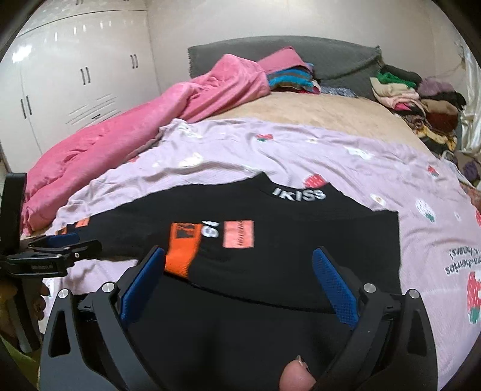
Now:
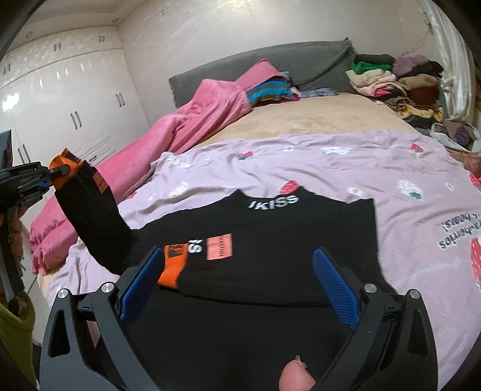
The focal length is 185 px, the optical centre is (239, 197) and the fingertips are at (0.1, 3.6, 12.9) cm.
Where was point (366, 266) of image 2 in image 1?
[388, 279]
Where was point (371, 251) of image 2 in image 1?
[393, 264]
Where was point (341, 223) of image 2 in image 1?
[368, 230]
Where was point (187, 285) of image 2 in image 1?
[198, 275]
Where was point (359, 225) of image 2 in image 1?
[385, 236]
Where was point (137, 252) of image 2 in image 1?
[138, 227]
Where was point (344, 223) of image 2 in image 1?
[371, 231]
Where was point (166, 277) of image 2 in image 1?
[175, 262]
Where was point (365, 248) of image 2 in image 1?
[387, 260]
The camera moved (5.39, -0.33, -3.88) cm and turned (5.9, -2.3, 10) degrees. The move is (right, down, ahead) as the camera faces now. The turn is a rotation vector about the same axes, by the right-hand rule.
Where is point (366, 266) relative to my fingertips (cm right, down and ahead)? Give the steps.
Match in image 1: (388, 279)
Lens distortion: too large to triangulate
Depth by eye ~ 18.6 cm
Right of the camera ~ 16.6 cm
Down from the camera ~ 9.0 cm
From the fingertips = (right, down, depth) - fingertips = (16.6, 9.0, 18.6) - (0.1, 3.6, 12.9) = (16.5, 5.4, 5.7) cm
Between the fingers? no
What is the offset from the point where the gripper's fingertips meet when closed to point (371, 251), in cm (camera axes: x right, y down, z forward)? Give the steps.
Match in image 1: (393, 264)
Lens distortion: too large to triangulate
Depth by eye ~ 19.5 cm
Right of the camera ~ 17.9 cm
Down from the camera ~ 7.3 cm
From the fingertips = (right, down, depth) - fingertips = (17.9, 7.3, 19.5) - (0.1, 3.6, 12.9) = (17.8, 3.7, 6.6) cm
Between the fingers? no
